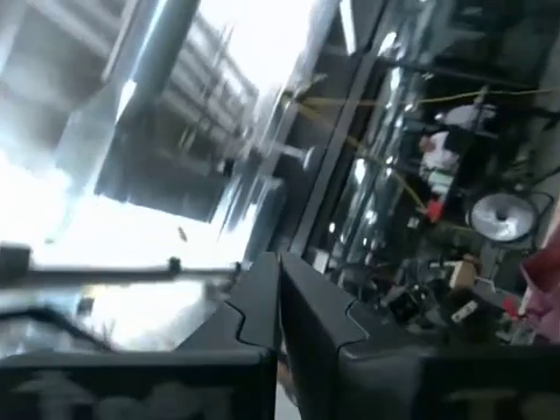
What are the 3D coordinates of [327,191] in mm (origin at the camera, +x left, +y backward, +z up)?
(-578, -4813, 226)

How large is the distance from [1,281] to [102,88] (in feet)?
5.06

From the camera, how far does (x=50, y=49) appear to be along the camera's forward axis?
7.702 feet

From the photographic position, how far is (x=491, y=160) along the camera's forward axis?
178.26 inches

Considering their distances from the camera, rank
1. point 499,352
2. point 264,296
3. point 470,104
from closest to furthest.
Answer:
point 499,352, point 264,296, point 470,104

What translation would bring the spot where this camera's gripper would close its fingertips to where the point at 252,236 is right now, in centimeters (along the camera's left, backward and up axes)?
(37.3, -492.0, -32.9)

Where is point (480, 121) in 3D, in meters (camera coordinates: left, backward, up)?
(-2.208, -4.379, 0.977)

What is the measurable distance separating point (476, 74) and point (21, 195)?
15.946ft

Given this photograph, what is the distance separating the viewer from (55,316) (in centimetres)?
271.4

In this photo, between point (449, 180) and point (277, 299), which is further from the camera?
point (449, 180)

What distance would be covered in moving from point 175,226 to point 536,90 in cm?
428.3

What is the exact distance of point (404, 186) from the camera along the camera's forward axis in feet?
15.23

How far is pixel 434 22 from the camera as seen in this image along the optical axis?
477.3 cm

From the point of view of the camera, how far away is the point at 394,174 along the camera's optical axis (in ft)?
15.35

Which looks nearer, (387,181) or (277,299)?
(277,299)

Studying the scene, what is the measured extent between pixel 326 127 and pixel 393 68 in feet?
3.54

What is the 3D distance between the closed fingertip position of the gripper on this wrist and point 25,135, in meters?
2.92

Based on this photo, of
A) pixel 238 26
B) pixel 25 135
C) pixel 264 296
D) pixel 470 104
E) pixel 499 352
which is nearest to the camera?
pixel 499 352

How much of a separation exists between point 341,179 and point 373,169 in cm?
40.1

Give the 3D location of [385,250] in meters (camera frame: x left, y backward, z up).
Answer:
(-1.248, -4.650, -0.480)

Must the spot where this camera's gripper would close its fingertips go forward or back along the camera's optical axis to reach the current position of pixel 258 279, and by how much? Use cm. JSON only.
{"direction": "back", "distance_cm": 2.4}

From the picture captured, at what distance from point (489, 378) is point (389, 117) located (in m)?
5.00

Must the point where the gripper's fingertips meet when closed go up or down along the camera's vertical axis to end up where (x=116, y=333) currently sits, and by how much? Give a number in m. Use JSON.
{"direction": "down", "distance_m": 1.010}

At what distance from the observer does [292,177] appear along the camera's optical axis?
4.92 meters

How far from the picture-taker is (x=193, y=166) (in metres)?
3.97

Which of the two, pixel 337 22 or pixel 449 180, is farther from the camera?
pixel 337 22

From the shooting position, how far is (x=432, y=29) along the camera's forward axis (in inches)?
188.19
